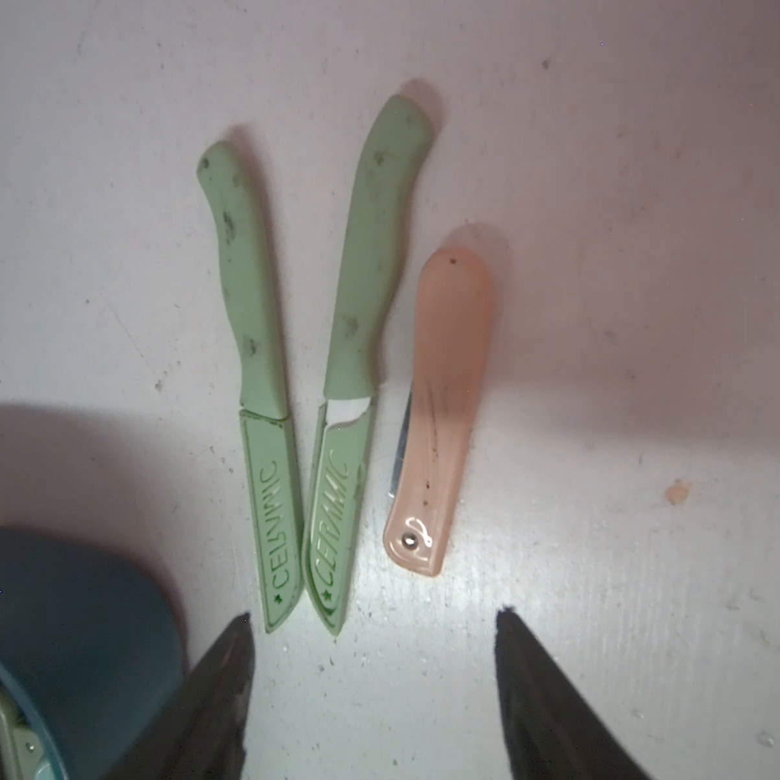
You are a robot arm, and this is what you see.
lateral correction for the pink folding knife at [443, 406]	right
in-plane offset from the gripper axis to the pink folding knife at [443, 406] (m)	right 0.018, up 0.021
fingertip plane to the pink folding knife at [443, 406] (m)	0.061
